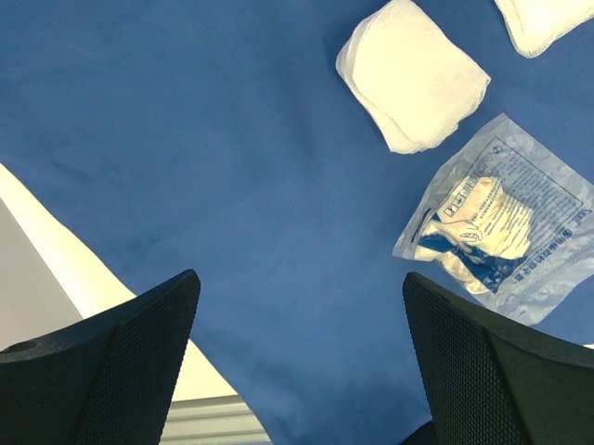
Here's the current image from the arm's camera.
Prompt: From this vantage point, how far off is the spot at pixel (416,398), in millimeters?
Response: around 316 millimeters

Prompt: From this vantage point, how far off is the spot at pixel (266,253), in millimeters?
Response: around 266 millimeters

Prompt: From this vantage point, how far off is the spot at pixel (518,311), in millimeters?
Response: around 254 millimeters

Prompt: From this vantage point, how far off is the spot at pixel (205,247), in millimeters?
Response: around 269 millimeters

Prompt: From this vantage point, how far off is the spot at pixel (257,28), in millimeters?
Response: around 200 millimeters

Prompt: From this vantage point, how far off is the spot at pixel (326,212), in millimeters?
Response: around 247 millimeters

